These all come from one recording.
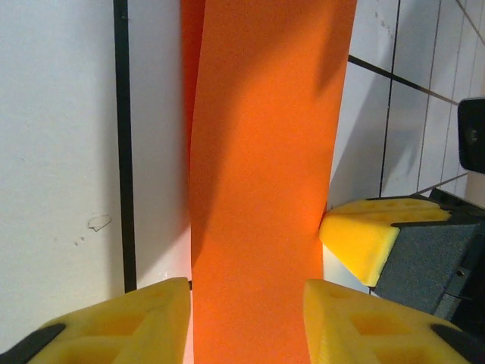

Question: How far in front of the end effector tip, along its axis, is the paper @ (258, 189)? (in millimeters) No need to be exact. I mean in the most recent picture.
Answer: 44

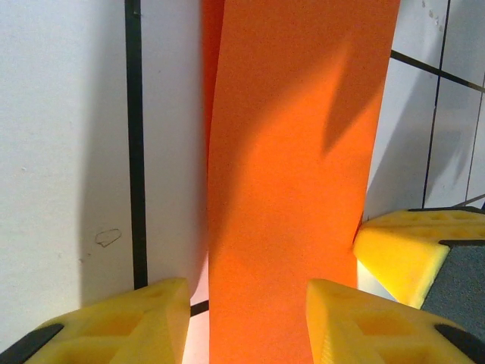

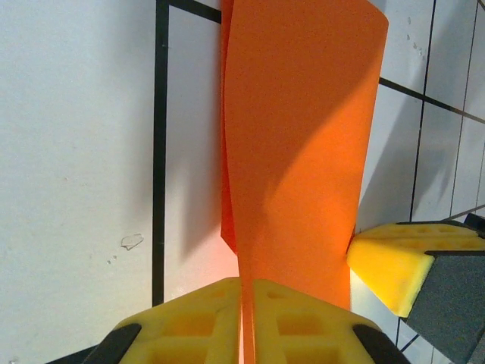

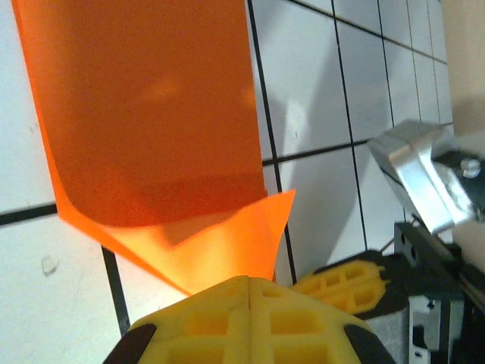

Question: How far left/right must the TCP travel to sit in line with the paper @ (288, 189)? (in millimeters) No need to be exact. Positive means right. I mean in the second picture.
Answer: 16

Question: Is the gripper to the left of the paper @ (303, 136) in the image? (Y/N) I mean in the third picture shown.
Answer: Y

